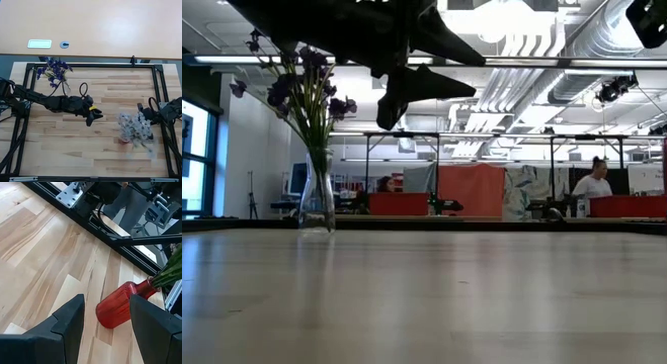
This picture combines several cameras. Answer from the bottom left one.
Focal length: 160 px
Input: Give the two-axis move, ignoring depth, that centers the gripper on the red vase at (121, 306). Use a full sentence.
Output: In the plane at right angles to the fingers, the tool must move to align with the red vase at (121, 306) by 1.5 in to the right and 3.8 in down.
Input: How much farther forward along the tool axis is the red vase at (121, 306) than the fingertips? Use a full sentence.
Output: The forward distance from the fingertips along the approach axis to the red vase at (121, 306) is 6.2 in.
